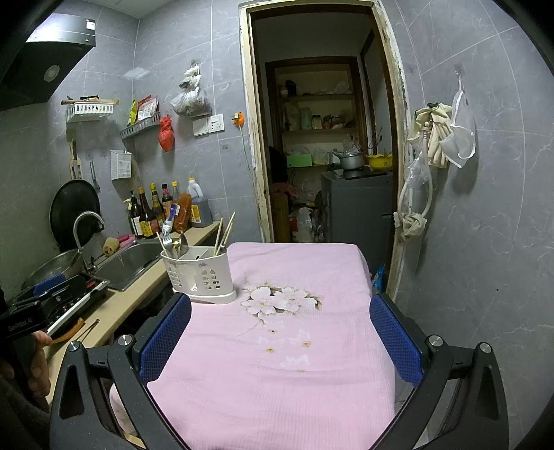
measured distance the pink flowered cloth seen at 277,363 to the steel sink seen at 131,259 = 94.0 centimetres
measured distance the open doorway seen at 322,138 to the white slotted utensil caddy seen at 200,277 = 204.4 centimetres
measured distance the point at 428,290 to the point at 249,207 = 99.7 centimetres
measured distance the point at 313,125 to the point at 323,174 = 78.4 centimetres
measured distance the point at 255,78 to the point at 300,369 = 111.8 centimetres
camera proximity the pink flowered cloth seen at 277,363 vs the white slotted utensil caddy seen at 200,277 = the pink flowered cloth
larger camera distance the point at 428,290 or the open doorway seen at 322,138 = the open doorway seen at 322,138
the point at 360,246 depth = 141.7 centimetres
